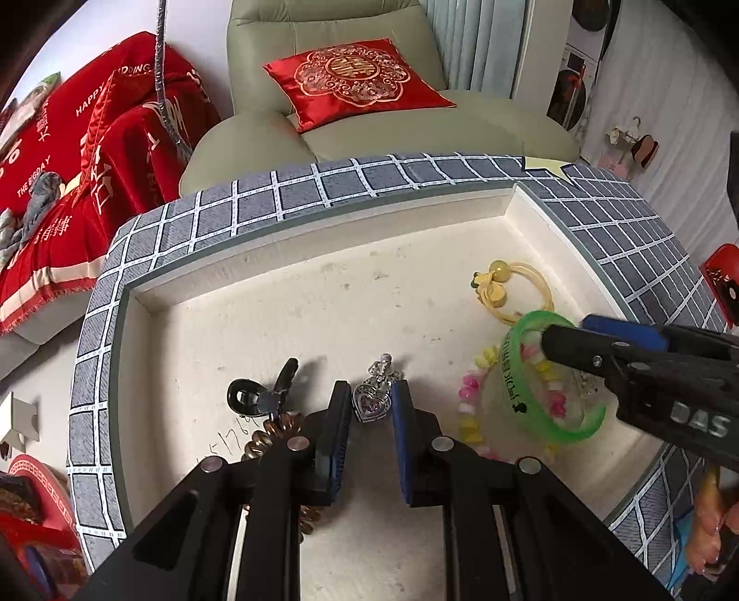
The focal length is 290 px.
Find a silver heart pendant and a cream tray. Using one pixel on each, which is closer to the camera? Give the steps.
Silver heart pendant: at (370, 403), depth ≈ 12.6 cm
Cream tray: at (324, 259), depth ≈ 17.6 cm
Comparison: 12.6 < 17.6
Closer: silver heart pendant
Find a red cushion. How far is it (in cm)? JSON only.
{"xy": [351, 79], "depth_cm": 52.7}
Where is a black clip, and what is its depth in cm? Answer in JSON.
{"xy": [259, 393], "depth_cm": 11.1}
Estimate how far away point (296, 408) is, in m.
0.127
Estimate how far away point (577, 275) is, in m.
0.158
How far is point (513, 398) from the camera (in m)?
0.111
